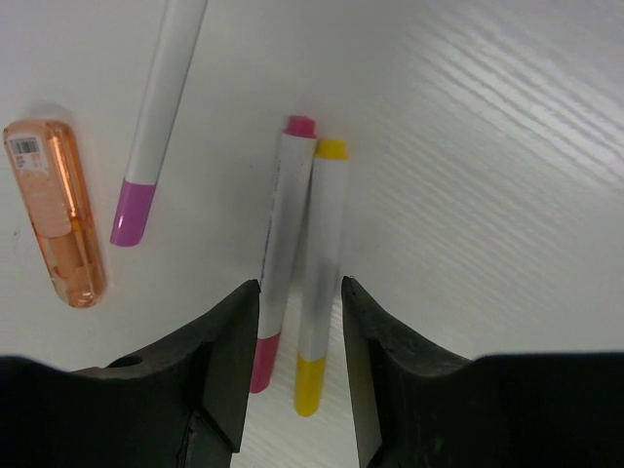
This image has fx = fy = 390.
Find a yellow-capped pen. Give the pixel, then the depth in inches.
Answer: (322,245), 6 inches
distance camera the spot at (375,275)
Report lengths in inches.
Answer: 6 inches
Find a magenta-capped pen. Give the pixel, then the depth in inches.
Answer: (157,117), 6 inches
